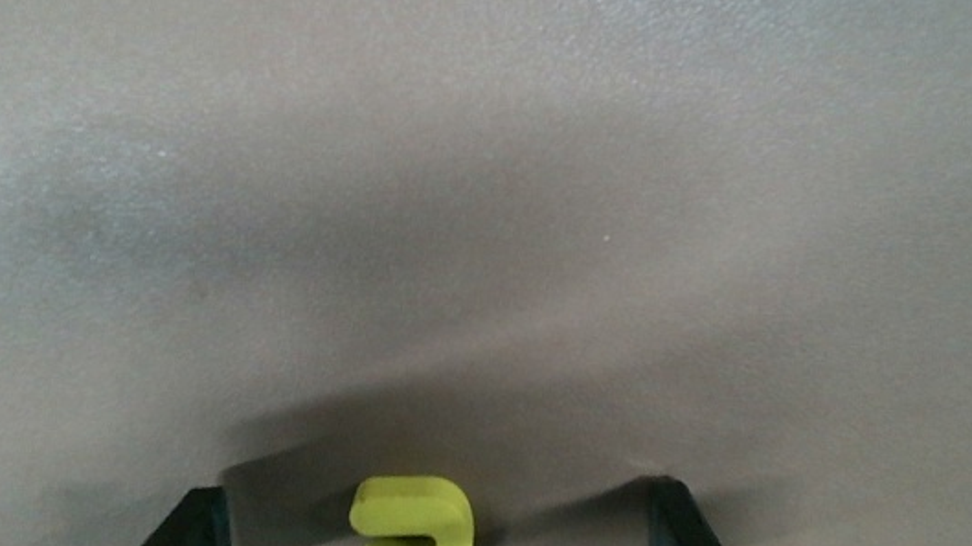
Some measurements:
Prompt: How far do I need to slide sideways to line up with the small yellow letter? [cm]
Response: 0.5 centimetres to the left

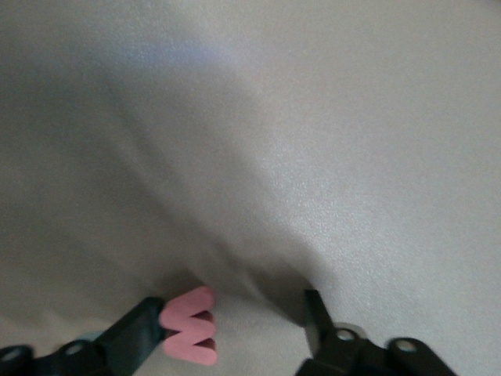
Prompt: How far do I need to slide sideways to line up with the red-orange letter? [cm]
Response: 1.8 centimetres to the left

